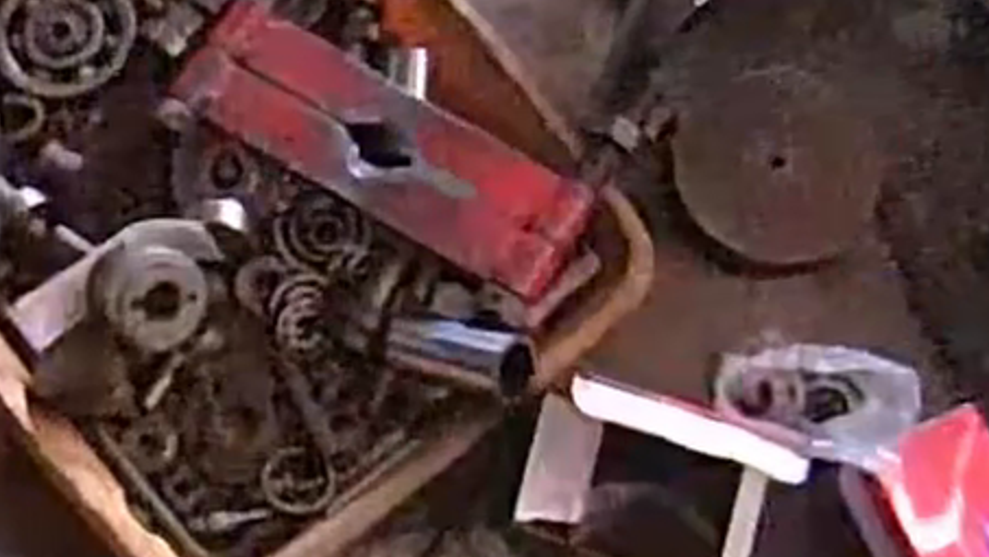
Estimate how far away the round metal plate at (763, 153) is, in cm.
72.2
